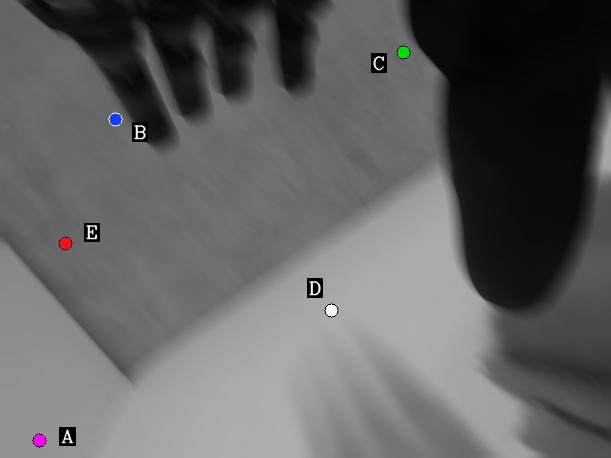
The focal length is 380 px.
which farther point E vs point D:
point E
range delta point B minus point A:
0.185 m
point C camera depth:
0.705 m
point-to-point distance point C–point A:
0.817 m
